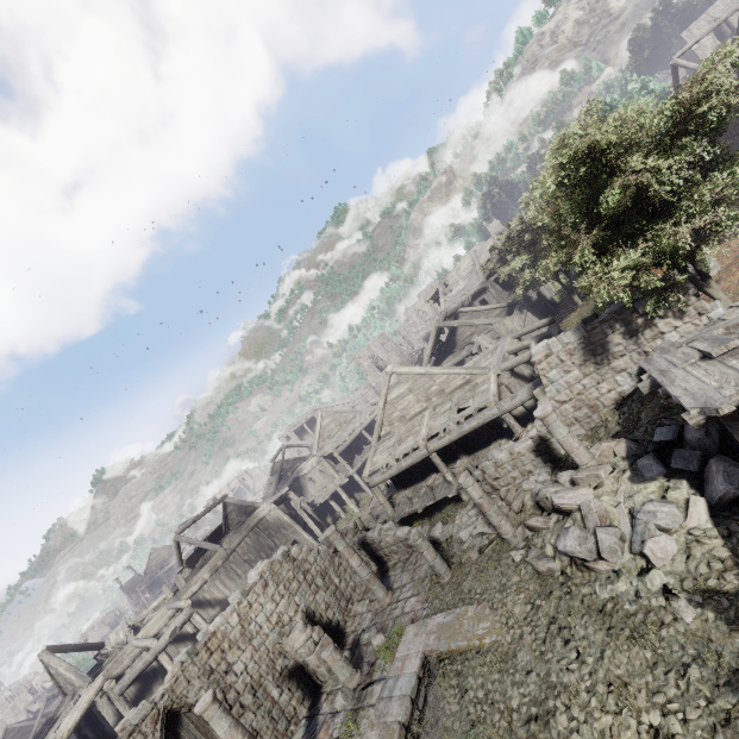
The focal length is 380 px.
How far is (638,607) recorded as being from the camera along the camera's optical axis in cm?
782

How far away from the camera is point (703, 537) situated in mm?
7688

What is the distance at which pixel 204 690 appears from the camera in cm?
1247

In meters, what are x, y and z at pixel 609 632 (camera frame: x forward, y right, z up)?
(7.97, 5.11, -5.57)

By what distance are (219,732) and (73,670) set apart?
56.8 feet

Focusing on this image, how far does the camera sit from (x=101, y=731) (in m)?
21.7

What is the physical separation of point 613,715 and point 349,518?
2751cm

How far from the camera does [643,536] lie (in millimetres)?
8291

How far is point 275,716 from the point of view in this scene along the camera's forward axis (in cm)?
1328

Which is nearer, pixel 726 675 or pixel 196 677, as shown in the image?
pixel 726 675

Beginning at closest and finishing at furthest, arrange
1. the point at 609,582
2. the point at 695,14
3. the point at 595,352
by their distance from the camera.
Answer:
the point at 609,582 < the point at 595,352 < the point at 695,14

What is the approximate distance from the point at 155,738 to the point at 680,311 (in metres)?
19.8

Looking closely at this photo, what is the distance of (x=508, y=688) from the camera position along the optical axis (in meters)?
8.95

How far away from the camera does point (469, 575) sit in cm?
1338

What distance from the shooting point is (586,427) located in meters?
13.2

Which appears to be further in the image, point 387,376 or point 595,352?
point 387,376

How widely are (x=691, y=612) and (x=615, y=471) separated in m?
3.73

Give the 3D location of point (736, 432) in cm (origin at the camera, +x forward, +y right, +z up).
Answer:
(636, 620, -106)

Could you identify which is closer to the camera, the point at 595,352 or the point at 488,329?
the point at 595,352

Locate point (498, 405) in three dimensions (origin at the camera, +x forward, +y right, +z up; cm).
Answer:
(1651, 562, -155)

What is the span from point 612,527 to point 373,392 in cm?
4836

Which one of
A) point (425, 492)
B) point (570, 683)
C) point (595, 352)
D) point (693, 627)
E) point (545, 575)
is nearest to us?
point (693, 627)

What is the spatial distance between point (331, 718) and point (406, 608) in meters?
4.21
